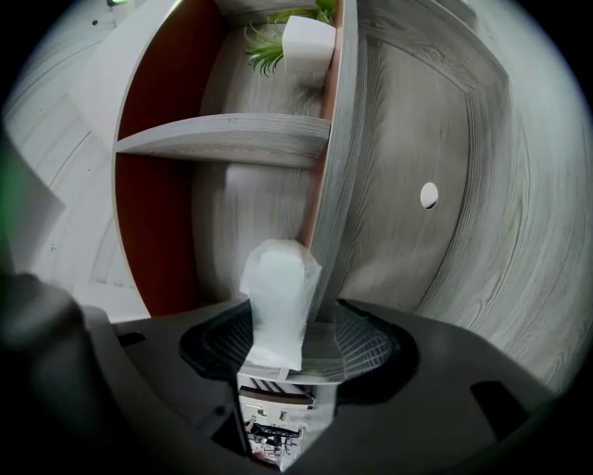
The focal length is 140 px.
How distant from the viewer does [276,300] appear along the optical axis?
8.0 cm

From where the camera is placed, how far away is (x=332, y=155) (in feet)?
0.228

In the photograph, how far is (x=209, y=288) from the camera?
27.0 cm

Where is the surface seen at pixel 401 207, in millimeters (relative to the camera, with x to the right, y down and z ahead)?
(187, -47, 210)

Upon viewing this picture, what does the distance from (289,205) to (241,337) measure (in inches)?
7.03

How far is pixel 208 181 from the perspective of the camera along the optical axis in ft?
0.666

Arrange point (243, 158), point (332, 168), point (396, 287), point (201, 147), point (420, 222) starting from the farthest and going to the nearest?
point (396, 287), point (420, 222), point (243, 158), point (201, 147), point (332, 168)

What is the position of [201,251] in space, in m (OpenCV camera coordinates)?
(-0.185, 0.036, 0.243)

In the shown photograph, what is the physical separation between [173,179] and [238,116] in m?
0.178

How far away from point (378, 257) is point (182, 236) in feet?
1.176

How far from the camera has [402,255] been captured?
0.780 feet

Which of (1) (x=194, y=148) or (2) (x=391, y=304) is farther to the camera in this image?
(2) (x=391, y=304)

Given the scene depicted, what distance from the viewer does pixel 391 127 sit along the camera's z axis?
170 millimetres

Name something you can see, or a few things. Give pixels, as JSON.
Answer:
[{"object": "small potted plant", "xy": [299, 38]}]

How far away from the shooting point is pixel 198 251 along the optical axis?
24.3cm

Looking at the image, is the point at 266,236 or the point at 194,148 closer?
the point at 194,148

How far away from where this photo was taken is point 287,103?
16.5cm

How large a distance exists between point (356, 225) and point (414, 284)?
0.729ft
